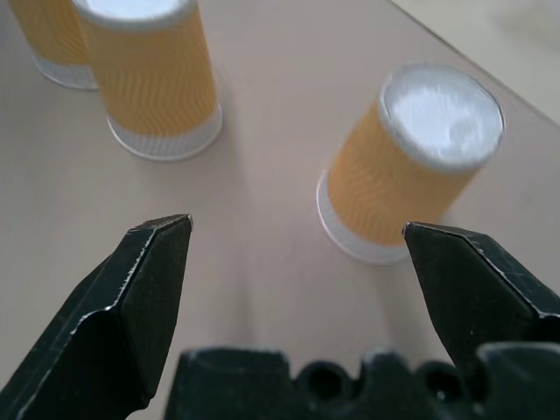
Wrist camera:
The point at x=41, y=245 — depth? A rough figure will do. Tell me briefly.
184 millimeters from the camera.
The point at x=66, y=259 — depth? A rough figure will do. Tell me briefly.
182 millimeters from the camera.
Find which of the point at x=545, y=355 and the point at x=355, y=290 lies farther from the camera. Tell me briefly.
That's the point at x=355, y=290.
